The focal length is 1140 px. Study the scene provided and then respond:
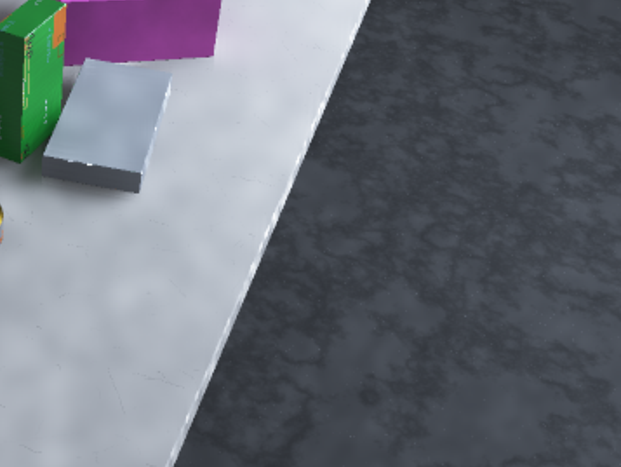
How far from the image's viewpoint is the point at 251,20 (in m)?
1.603

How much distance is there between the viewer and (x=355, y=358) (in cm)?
211.9

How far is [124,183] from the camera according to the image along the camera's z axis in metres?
1.243

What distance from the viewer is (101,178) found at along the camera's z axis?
1241mm

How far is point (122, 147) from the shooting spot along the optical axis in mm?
1265

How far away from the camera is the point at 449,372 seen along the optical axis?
7.014 feet

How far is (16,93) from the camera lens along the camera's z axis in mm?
1197
